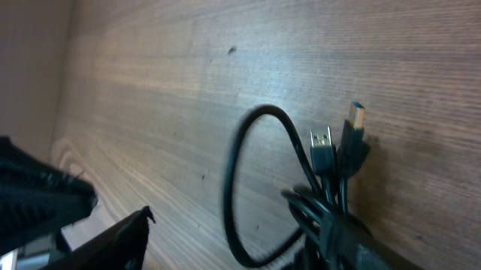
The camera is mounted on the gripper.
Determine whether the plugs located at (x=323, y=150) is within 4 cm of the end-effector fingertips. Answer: no
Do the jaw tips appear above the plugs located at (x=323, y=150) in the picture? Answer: no
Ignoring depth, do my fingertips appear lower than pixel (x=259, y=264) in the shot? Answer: no
